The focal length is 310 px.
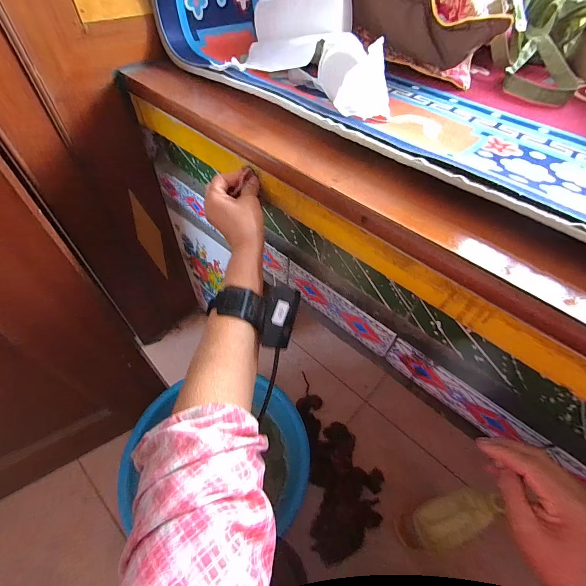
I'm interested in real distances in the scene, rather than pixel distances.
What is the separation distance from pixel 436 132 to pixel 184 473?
507 millimetres

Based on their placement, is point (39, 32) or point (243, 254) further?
point (39, 32)

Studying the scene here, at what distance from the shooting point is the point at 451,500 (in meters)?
0.56

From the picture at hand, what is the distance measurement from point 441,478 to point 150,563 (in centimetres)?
75.9

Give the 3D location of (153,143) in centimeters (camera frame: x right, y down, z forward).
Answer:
(-28.7, -30.6, 63.4)

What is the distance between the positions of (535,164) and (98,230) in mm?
770

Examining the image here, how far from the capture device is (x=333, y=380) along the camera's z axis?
89.3cm

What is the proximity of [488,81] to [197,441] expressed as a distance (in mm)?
760

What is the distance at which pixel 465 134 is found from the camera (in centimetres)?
45.1

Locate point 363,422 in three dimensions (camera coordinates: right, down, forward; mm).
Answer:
(186, 344, 823)

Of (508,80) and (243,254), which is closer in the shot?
(243,254)

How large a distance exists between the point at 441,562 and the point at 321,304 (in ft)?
2.03

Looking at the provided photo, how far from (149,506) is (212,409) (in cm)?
7.9

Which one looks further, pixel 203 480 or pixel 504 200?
pixel 504 200

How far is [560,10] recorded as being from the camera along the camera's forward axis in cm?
64.1

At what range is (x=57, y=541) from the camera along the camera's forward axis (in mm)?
672

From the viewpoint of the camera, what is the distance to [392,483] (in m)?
0.73

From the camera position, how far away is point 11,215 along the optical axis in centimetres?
32.5

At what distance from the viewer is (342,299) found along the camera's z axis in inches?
18.16

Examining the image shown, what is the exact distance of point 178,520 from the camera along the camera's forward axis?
0.672 ft

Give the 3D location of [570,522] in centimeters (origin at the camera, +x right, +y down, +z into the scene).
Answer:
(22.3, 18.5, 24.9)

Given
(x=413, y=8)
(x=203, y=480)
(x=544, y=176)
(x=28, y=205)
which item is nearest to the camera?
(x=203, y=480)

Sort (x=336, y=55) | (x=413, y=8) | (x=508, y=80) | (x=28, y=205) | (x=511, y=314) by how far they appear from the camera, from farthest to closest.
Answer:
(x=508, y=80)
(x=413, y=8)
(x=336, y=55)
(x=28, y=205)
(x=511, y=314)
